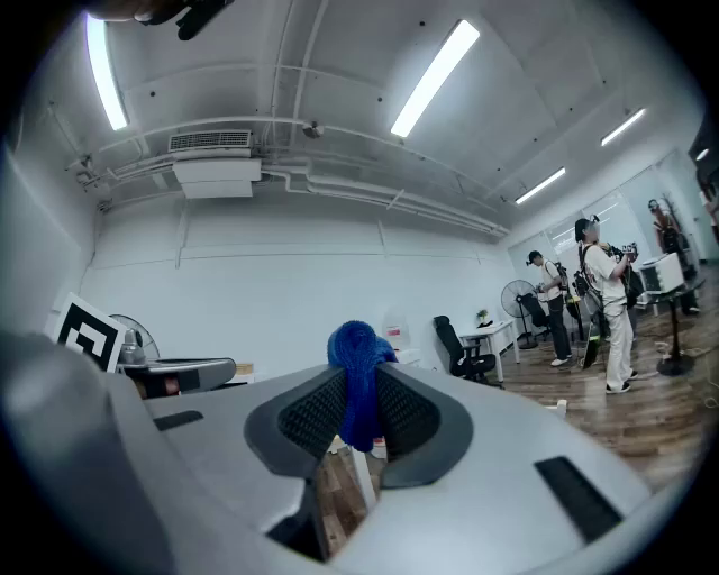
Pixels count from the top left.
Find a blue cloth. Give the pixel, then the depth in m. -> (356, 345), 0.10 m
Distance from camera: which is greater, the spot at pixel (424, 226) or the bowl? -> I don't see any bowl in this image.
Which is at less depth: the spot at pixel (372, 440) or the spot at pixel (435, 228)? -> The spot at pixel (372, 440)
